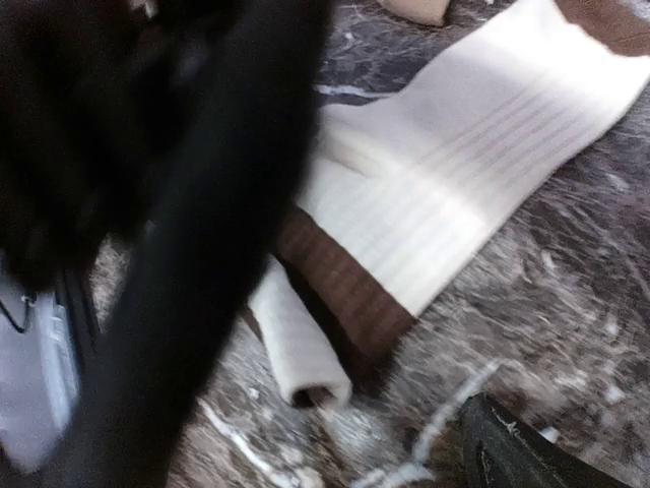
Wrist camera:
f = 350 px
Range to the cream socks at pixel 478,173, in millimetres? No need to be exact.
117 mm

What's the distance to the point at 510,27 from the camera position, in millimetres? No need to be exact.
125 mm

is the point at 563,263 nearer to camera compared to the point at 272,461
Yes

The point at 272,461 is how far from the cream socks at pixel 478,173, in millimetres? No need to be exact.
140 mm

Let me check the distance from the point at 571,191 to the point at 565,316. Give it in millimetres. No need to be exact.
43 mm

